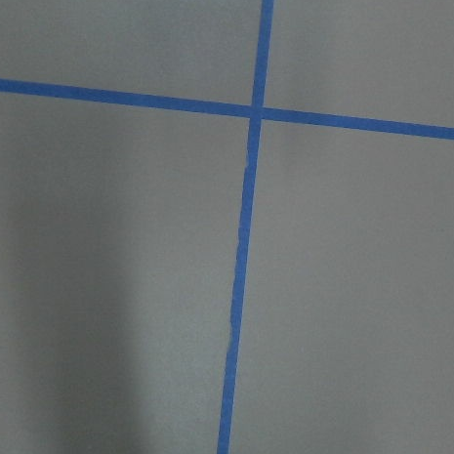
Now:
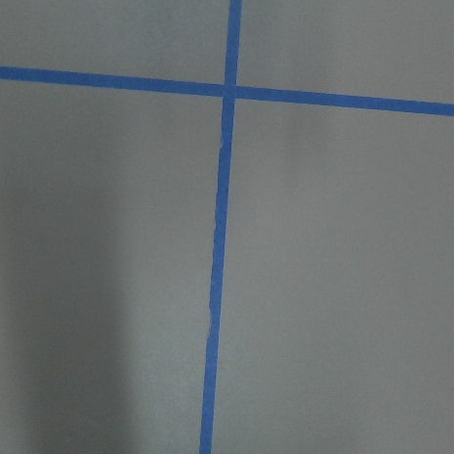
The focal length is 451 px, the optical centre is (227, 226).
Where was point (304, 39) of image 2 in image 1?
[329, 63]
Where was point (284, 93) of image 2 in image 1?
[309, 115]
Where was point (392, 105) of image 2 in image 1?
[413, 130]
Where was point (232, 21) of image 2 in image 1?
[261, 45]
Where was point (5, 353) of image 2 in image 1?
[31, 361]
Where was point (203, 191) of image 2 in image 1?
[227, 209]
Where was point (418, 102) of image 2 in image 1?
[438, 127]
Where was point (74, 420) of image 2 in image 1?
[96, 427]
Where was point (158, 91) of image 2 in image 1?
[187, 110]
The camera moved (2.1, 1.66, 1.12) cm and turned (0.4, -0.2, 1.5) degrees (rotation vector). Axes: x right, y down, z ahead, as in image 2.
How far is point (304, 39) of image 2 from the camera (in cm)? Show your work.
In image 1: (329, 63)
Lens distortion: small
Corrected for the turn = (329, 63) rotated by (-0.4, 0.2, -1.5) degrees = (326, 64)
Parallax in y = 64 − 39 = 25 px
Pixels from centre = 64 − 226 = -162 px
Depth = (focal length × move down − pixels from centre × move ahead) ÷ parallax = (451 × 1.66 − (-162) × 1.12) ÷ 25 = (748.66 − (-181.44)) ÷ 25 = 930.1 ÷ 25 = 37.2 cm
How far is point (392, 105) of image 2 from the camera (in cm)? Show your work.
In image 1: (413, 130)
Lens distortion: small
Corrected for the turn = (413, 130) rotated by (-0.4, 0.2, -1.5) degrees = (412, 128)
Parallax in y = 128 − 105 = 23 px
Pixels from centre = 128 − 226 = -98 px
Depth = (focal length × move down − pixels from centre × move ahead) ÷ parallax = (451 × 1.66 − (-98) × 1.12) ÷ 23 = (748.66 − (-109.76)) ÷ 23 = 858.42 ÷ 23 = 37.3 cm
